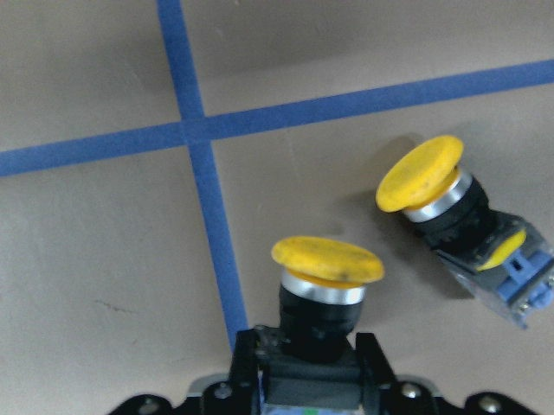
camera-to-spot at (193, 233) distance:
7.1 in
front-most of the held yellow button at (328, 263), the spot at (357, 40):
the held yellow button at (328, 263)
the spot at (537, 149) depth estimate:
7.3 in
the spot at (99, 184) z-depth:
6.9 in
